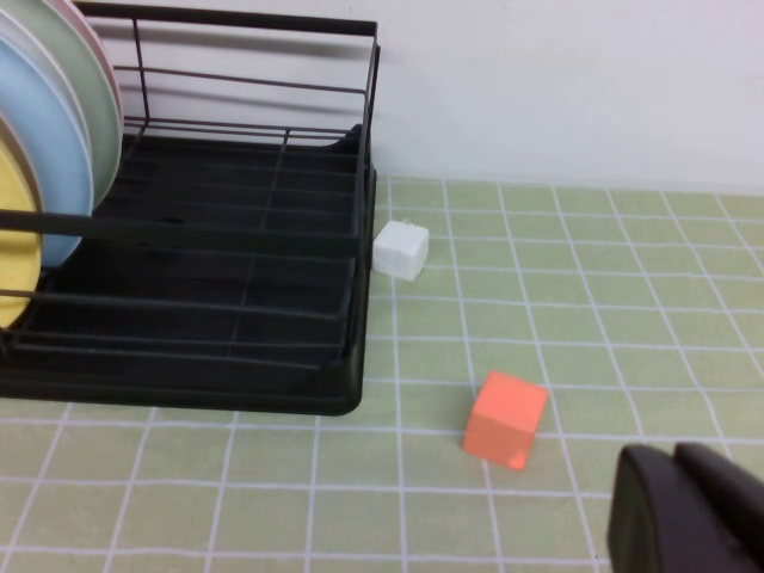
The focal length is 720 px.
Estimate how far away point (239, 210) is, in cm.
61.5
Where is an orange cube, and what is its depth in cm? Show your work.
Location: (506, 419)
Edge pixels: (491, 463), (517, 378)
Apparent span = √((517 − 491)² + (463 − 378)²) = 89 px
True span ≈ 5.4 cm
Distance from the camera = focal length × true span / apparent span = 720 × 5.4 / 89 = 43.7 cm
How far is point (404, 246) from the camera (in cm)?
56.5
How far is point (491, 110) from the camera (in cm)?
68.8
